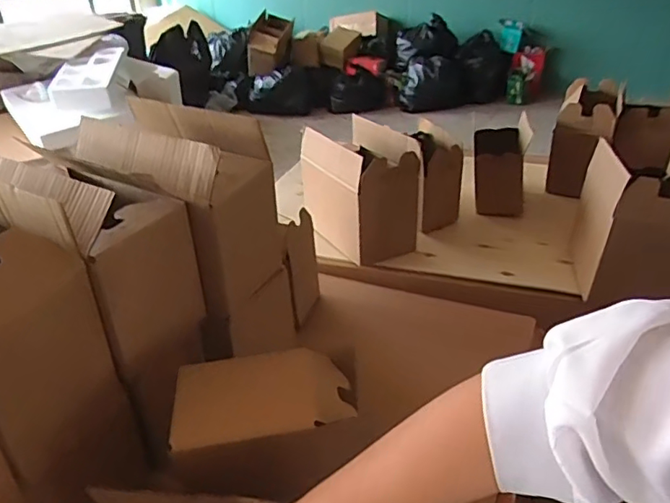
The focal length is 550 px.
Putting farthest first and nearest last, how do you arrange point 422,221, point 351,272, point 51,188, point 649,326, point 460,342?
point 422,221 > point 351,272 > point 460,342 > point 51,188 > point 649,326

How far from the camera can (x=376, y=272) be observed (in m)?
1.07

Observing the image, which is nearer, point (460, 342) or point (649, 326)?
point (649, 326)

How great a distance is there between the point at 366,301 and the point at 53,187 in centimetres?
56.9

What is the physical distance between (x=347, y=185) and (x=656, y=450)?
0.84 meters

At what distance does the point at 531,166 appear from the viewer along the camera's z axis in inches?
62.33

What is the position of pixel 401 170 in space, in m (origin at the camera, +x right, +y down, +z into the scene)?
(0.120, -0.146, 0.989)

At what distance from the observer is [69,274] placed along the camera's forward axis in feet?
1.67

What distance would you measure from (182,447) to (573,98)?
1237 mm

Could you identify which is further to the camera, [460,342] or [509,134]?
[509,134]

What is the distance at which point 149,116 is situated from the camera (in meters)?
0.74

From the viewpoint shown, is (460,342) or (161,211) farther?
(460,342)

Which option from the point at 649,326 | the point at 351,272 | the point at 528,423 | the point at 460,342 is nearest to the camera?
the point at 649,326

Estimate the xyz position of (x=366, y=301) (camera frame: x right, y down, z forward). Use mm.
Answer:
(56, 90, 978)

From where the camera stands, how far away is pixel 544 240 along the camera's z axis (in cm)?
116.2

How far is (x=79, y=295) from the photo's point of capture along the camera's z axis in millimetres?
523

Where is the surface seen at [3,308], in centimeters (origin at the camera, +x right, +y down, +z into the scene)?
(-28.8, 5.0, 47.4)

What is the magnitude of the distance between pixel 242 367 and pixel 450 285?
22.23 inches

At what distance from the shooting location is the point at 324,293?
3.287 ft

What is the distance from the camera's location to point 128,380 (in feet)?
1.99

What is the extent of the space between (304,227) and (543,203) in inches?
27.52

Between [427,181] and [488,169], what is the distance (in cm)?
16.6

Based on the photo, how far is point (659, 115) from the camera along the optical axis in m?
1.18
